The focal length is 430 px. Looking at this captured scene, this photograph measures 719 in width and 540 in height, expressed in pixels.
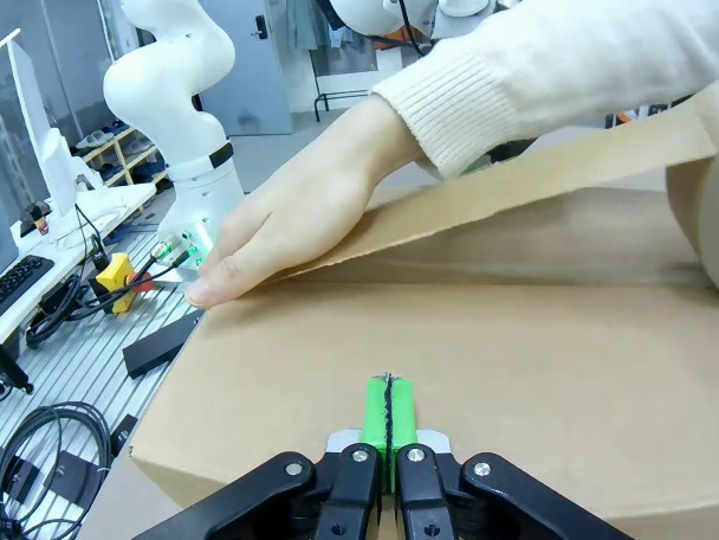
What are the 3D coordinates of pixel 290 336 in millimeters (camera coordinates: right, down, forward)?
(-34, 32, 206)

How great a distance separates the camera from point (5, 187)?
1917 millimetres

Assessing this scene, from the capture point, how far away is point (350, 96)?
4006mm

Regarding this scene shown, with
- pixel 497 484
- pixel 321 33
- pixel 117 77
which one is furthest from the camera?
pixel 321 33

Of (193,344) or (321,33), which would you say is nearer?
(193,344)

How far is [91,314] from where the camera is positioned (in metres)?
0.64

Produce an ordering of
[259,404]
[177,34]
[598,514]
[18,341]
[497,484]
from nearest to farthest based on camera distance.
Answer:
[497,484] → [598,514] → [259,404] → [177,34] → [18,341]

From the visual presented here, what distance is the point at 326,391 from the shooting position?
17.5 cm

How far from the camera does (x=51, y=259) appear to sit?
2.475 ft

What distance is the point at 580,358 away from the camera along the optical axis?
16.6cm

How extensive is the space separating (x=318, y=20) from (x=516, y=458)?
13.309 feet

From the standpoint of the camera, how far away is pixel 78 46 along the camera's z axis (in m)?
2.33

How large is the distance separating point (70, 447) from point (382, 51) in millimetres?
3995

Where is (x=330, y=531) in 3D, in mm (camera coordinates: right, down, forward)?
(-6, 54, 77)

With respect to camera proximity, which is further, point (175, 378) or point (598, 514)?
point (175, 378)

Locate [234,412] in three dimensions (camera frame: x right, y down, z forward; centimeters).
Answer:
(-5.4, 6.1, 17.3)

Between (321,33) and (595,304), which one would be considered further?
(321,33)

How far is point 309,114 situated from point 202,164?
3817 millimetres

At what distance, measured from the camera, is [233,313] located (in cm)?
22.8

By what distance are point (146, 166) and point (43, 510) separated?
331.1 cm

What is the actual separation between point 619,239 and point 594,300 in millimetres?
64

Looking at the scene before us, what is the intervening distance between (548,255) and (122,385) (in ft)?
1.86

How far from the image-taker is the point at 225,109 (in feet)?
12.60
